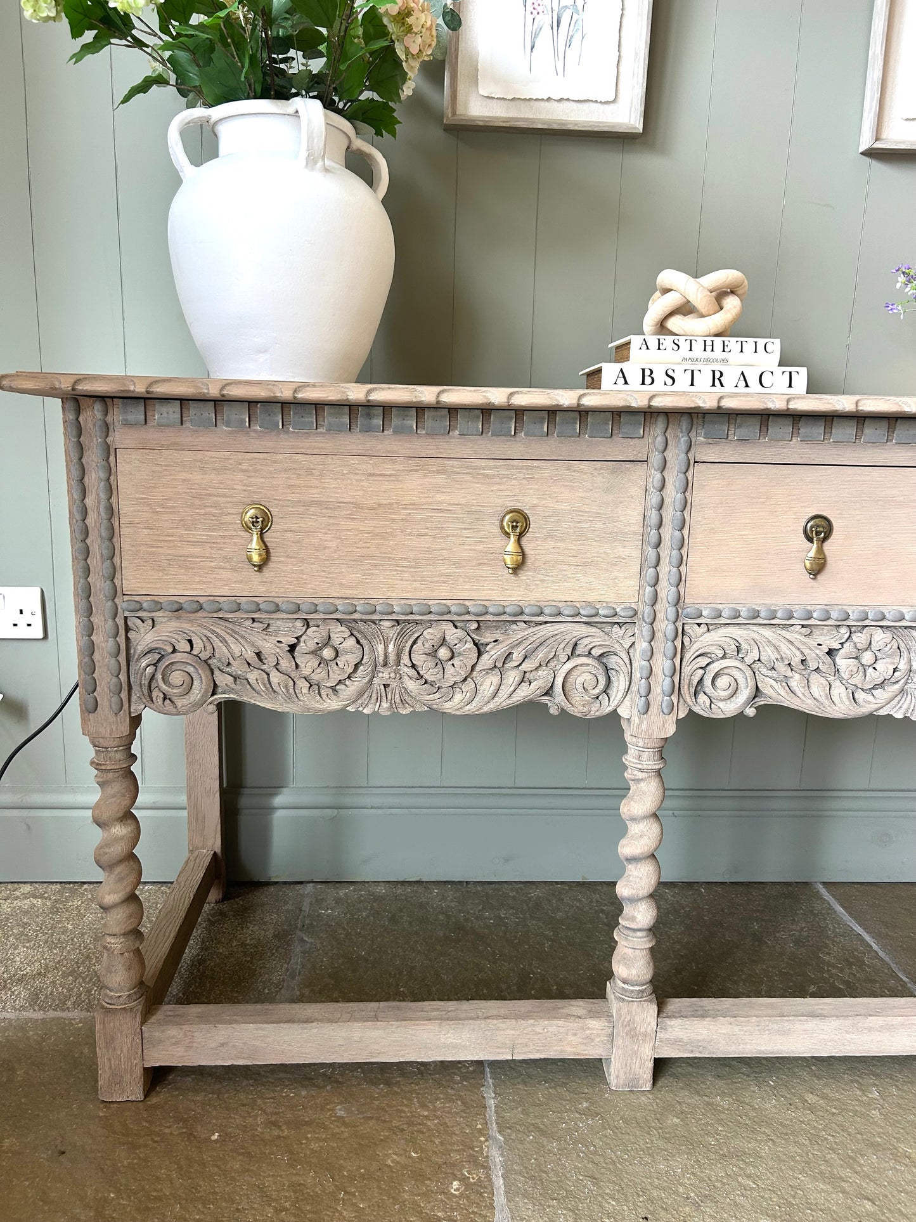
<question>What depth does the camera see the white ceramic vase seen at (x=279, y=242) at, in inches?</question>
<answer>46.7in.</answer>
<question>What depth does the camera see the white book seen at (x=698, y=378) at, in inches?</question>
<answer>50.5in.</answer>
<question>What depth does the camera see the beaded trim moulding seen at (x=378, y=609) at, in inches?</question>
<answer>47.5in.</answer>
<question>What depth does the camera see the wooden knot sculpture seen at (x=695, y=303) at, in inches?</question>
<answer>53.1in.</answer>
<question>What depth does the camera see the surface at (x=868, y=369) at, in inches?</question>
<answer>67.6in.</answer>
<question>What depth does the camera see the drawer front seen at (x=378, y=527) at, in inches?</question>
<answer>47.0in.</answer>
